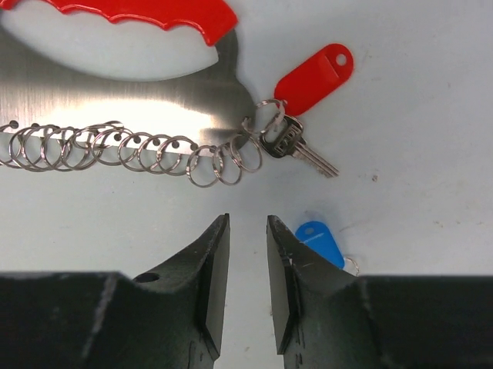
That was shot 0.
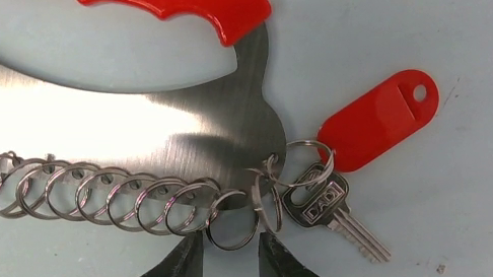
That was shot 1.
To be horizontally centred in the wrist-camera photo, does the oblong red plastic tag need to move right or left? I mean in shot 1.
left
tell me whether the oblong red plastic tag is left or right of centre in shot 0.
right
